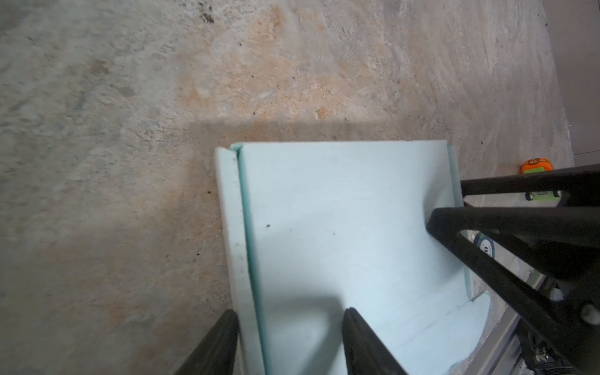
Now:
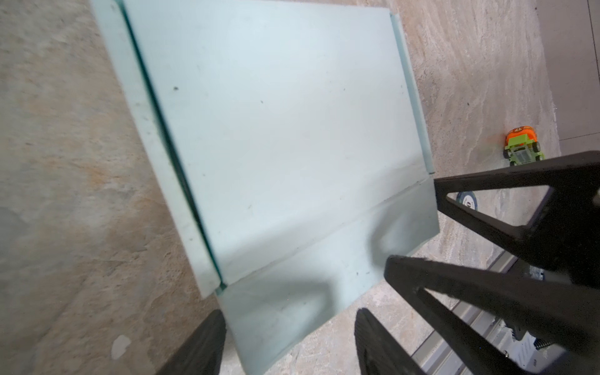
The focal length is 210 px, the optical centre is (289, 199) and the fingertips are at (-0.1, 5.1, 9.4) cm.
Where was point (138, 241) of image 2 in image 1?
[160, 369]
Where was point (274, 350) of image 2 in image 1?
out of view
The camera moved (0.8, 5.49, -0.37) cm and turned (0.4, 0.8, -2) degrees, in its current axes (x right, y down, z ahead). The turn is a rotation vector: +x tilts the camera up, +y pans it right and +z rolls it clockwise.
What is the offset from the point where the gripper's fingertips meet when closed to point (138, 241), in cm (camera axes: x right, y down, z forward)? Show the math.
In image 1: (160, 369)
Lens distortion: small
Corrected for the turn = (160, 369) rotated by (-0.4, -0.8, 2) degrees = (149, 368)
Shift in y = 368 - 241 = 127 px
Pixels from centre = 368 - 199 = 169 px
Depth = (focal length * move down - pixels from centre * move ahead) / shift = (210 * 5.49 - 169 * (-0.37)) / 127 = (1152.9 - (-62.53)) / 127 = 1215.43 / 127 = 9.6 cm
Right of the camera = (x - centre x) * depth / focal length = (138 - 289) * 9.6 / 210 = -6.9 cm
Down from the camera = (y - centre y) * depth / focal length = (241 - 199) * 9.6 / 210 = 1.9 cm
Offset = (right, down, depth) - fingertips = (-6.9, 1.9, 9.6) - (-0.1, 5.1, 9.4) = (-6.8, -3.2, 0.2) cm
Between the fingers? no
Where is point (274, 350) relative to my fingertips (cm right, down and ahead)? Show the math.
In image 1: out of view, so can't triangulate
Estimated depth ~ 9.0 cm
Right of the camera ~ -0.6 cm
Down from the camera ~ 6.1 cm
Offset = (right, down, depth) - fingertips = (-0.6, 6.1, 9.0) - (-0.1, 5.1, 9.4) = (-0.5, 1.0, -0.4) cm
Between the fingers? yes
